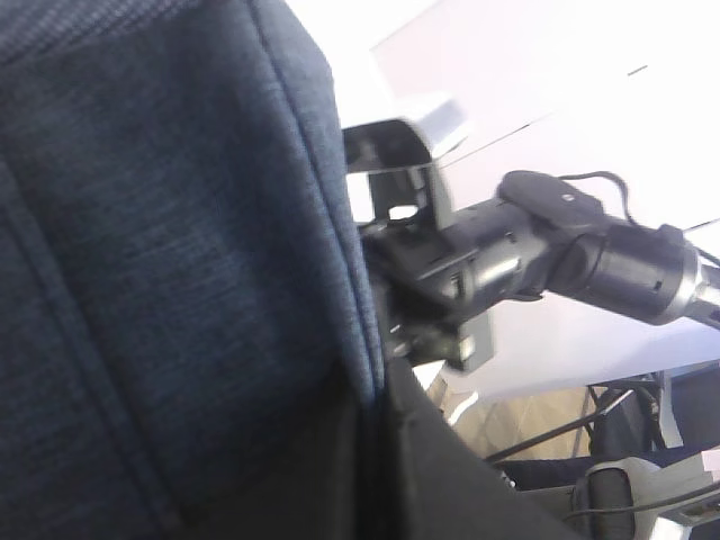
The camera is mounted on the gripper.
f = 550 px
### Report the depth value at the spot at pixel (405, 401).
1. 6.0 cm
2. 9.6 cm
2

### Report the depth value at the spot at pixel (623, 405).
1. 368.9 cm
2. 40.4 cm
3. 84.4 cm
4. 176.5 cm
4

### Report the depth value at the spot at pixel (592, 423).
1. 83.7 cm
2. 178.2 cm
2

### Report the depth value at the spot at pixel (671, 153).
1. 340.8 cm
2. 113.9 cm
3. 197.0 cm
2

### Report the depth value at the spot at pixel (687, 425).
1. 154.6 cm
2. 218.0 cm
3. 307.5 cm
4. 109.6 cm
1

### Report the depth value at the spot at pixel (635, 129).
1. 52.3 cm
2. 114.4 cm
2

